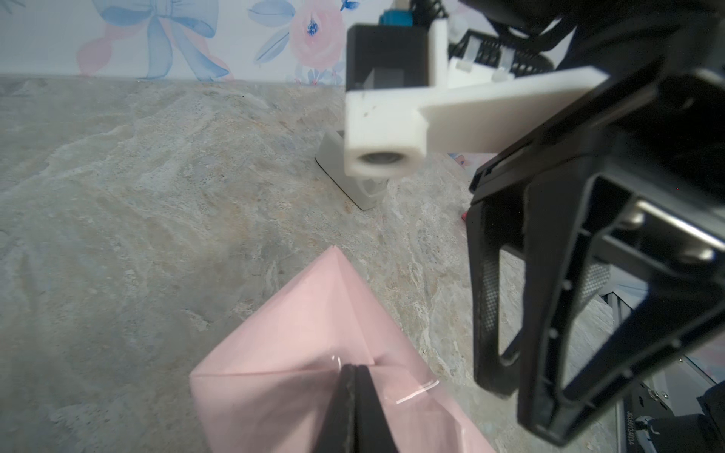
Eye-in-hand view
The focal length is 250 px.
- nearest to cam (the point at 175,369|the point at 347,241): The point at 175,369.
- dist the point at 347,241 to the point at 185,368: 8 inches.
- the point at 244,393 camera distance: 3 inches.
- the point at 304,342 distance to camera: 4 inches.
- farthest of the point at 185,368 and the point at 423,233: The point at 423,233.
